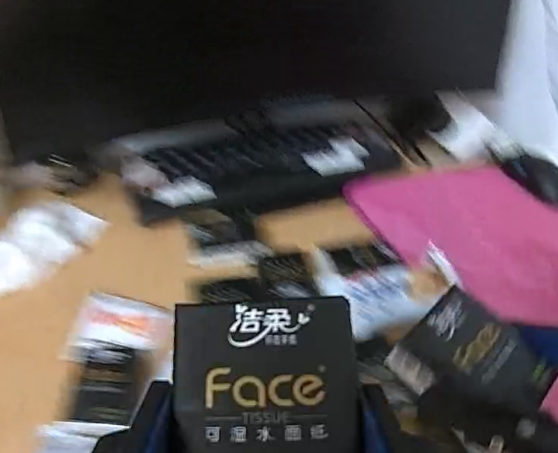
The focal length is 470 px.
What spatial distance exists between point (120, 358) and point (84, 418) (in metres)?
0.051

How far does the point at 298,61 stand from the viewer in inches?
15.93

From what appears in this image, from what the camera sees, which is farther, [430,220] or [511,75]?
[511,75]

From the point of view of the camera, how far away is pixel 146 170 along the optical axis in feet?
1.552

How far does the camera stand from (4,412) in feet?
0.868

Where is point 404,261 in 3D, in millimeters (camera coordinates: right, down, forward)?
(104, 28, 377)

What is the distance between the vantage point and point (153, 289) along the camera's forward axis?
0.371 meters

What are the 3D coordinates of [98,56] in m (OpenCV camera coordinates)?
(-0.138, -0.135, 0.328)

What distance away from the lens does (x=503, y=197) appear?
507 mm

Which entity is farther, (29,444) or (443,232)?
(443,232)

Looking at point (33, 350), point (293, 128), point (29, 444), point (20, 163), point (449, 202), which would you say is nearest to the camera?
point (29, 444)

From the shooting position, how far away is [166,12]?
1.090 feet

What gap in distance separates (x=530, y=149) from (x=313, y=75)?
35.8 centimetres

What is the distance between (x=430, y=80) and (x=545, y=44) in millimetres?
182

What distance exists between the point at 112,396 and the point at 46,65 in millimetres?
247

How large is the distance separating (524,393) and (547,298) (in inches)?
10.16

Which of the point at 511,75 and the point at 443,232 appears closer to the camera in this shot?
the point at 443,232

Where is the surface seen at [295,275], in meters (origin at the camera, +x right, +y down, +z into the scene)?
(0.013, 0.038, 0.360)

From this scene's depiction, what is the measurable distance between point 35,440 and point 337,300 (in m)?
0.249

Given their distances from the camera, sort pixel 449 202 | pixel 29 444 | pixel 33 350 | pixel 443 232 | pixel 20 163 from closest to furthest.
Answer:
pixel 29 444 < pixel 33 350 < pixel 20 163 < pixel 443 232 < pixel 449 202

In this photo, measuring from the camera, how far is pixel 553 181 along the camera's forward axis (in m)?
0.495

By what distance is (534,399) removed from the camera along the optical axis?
0.158 metres

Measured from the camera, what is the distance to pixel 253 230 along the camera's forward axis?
1.337 ft
